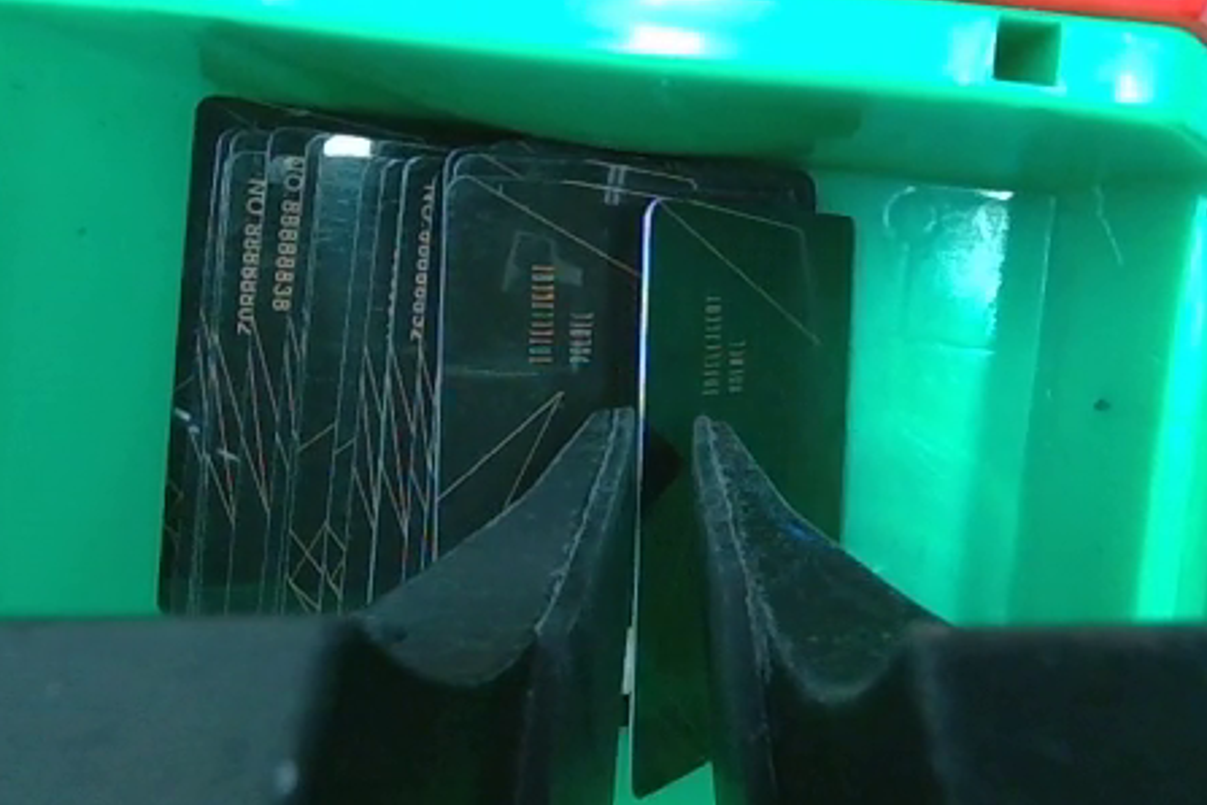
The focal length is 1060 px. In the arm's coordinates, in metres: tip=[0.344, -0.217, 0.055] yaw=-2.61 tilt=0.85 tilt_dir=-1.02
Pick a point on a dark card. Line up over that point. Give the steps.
Dark card: at (762, 330)
Spot straight below the gripper: (660, 440)
Gap right in the picture ~ 0.015 m
Gap up in the picture ~ 0.016 m
Picture right, in the arm's axes = (cos(yaw), sin(yaw)) = (cos(-2.61), sin(-2.61)) = (-0.862, -0.507)
Picture up, in the arm's axes = (-sin(yaw), cos(yaw)) = (0.507, -0.862)
Move = gap right * picture right + gap up * picture up = 0.015 * (-0.862, -0.507) + 0.016 * (0.507, -0.862) = (-0.005, -0.021) m
Target = tip + move = (0.344, -0.217) + (-0.005, -0.021) = (0.339, -0.238) m
Length of the move = sqrt((-0.005)**2 + (-0.021)**2) = 0.022 m
Lined up before the move (within 0.02 m)? 0.022 >= 0.02, so no
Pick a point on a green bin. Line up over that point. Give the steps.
Green bin: at (1046, 357)
Spot straight below the gripper: (660, 440)
Gap right in the picture ~ 0.065 m
Gap up in the picture ~ 0.010 m
Picture right, in the arm's axes = (cos(yaw), sin(yaw)) = (cos(-2.61), sin(-2.61)) = (-0.862, -0.507)
Picture up, in the arm's axes = (-sin(yaw), cos(yaw)) = (0.507, -0.862)
Move = gap right * picture right + gap up * picture up = 0.065 * (-0.862, -0.507) + 0.010 * (0.507, -0.862) = (-0.051, -0.042) m
Target = tip + move = (0.344, -0.217) + (-0.051, -0.042) = (0.293, -0.259) m
Length of the move = sqrt((-0.051)**2 + (-0.042)**2) = 0.066 m
Lined up before the move (within 0.02 m)? 0.066 >= 0.02, so no
